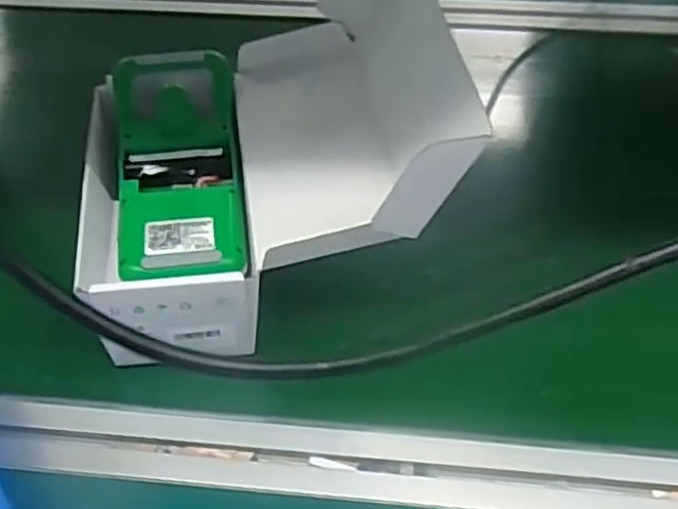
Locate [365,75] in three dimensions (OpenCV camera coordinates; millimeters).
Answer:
(16, -112, 482)

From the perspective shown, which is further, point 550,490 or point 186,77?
point 186,77

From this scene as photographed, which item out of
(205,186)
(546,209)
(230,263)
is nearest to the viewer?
(230,263)

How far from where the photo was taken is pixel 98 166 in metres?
0.452

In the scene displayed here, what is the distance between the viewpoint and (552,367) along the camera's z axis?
3.853 feet

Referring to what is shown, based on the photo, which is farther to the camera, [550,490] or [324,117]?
[324,117]

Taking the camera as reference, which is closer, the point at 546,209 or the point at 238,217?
the point at 238,217

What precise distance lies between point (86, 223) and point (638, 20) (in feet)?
1.690

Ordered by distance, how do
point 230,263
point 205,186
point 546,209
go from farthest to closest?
point 546,209
point 205,186
point 230,263

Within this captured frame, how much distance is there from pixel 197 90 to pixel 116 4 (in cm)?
23.0

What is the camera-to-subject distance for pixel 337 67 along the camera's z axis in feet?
1.603

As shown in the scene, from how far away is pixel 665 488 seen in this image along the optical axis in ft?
1.377

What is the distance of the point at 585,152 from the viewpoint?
2.615 ft

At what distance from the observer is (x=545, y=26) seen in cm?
69.4

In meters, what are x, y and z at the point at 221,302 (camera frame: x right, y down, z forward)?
(-0.064, 0.026, 0.399)

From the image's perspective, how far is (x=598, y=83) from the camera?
76.8cm

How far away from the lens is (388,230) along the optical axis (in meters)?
0.375

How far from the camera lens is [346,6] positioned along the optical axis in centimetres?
48.1

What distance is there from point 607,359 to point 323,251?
2.950ft

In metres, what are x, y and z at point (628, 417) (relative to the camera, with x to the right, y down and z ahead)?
(0.438, 0.248, 1.148)

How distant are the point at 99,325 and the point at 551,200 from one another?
68.8 centimetres

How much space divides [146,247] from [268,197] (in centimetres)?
7.5

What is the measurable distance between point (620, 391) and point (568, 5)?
26.50 inches
